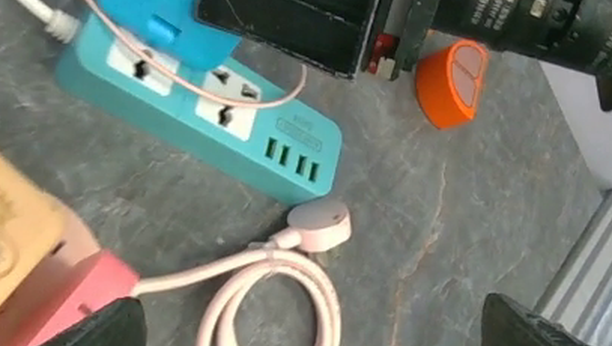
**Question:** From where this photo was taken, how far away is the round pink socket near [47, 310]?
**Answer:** The depth is 23.0 cm.

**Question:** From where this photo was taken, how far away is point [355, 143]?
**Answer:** The depth is 44.5 cm.

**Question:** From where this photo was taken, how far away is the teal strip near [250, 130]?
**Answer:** The depth is 35.5 cm.

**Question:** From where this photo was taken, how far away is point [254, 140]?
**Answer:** The depth is 35.5 cm.

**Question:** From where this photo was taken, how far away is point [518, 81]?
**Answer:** The depth is 58.9 cm.

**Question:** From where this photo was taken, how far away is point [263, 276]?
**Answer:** The depth is 36.0 cm.

